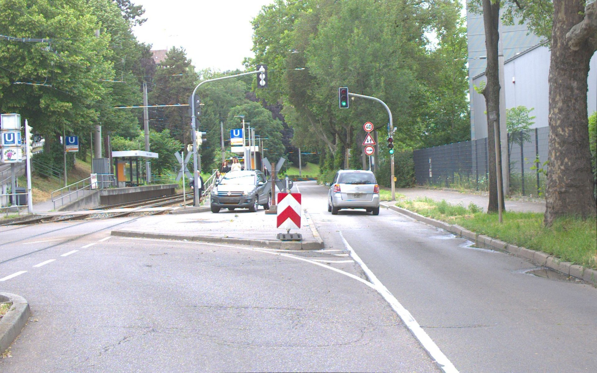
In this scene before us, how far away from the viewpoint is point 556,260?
1749 centimetres

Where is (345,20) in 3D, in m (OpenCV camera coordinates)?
(3.09, -10.17, 67.17)

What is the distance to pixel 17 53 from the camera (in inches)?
2248

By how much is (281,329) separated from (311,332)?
0.37 metres

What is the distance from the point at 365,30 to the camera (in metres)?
66.6

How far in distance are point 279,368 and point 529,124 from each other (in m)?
36.5

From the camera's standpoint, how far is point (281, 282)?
14.9m

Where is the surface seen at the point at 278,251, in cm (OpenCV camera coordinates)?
(-36, 133, 2088)

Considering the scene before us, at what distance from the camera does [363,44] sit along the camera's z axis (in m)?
68.7

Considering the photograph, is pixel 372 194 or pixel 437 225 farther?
pixel 372 194

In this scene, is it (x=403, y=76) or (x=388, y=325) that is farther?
(x=403, y=76)

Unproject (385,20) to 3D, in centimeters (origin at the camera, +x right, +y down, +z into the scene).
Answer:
(576, -1040, 6874)

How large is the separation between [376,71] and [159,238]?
43309 mm

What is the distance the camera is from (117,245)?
2250cm

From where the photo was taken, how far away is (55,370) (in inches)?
321

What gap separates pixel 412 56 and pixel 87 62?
24.2m

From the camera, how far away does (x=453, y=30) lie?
78395 millimetres

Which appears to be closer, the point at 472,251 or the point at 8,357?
the point at 8,357

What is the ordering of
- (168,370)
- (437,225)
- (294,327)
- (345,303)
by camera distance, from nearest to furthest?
1. (168,370)
2. (294,327)
3. (345,303)
4. (437,225)

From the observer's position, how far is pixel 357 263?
60.3ft

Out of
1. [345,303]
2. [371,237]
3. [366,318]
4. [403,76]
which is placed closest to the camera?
[366,318]

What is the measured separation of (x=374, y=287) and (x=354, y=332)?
4133 millimetres

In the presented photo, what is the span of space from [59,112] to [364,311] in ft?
163
